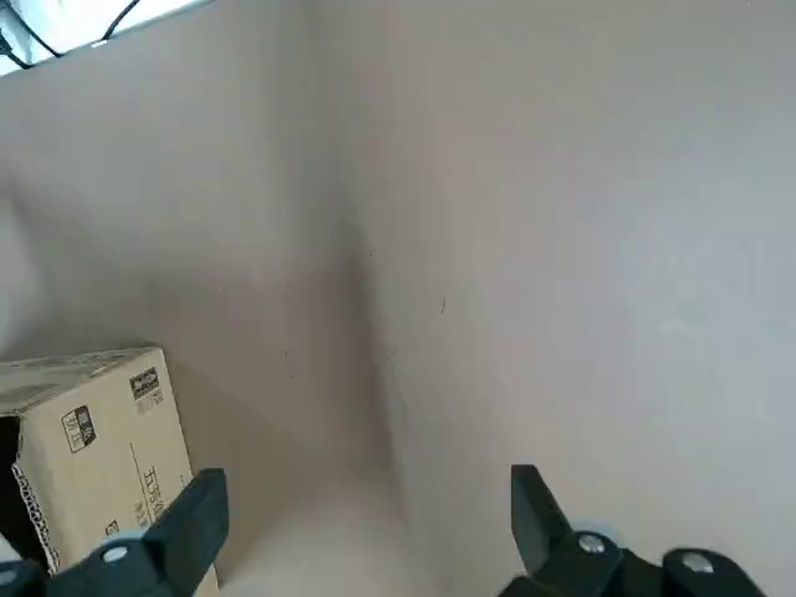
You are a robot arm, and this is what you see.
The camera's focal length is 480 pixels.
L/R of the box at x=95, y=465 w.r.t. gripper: Left.
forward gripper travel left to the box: 10.8 in.
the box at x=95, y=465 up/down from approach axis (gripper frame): Down 5.2 in.
